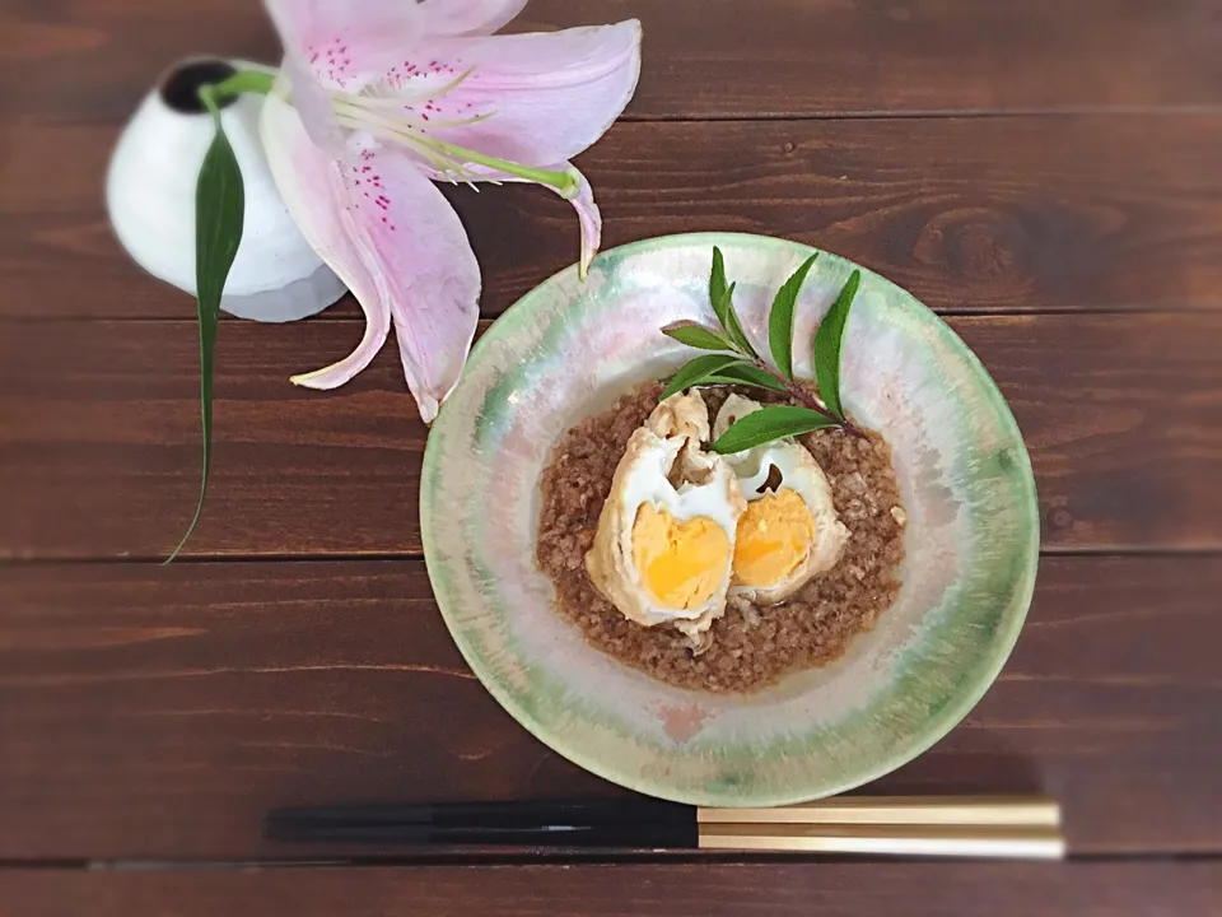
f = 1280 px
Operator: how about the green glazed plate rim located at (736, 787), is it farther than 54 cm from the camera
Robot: no
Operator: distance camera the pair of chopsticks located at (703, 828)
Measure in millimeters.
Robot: 368 mm
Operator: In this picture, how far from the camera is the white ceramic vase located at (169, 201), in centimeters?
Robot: 31 cm
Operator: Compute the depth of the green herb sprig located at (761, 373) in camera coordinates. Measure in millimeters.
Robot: 365 mm
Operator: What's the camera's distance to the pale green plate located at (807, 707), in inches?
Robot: 14 in
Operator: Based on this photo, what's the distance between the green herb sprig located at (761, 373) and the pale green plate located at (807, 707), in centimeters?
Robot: 9 cm
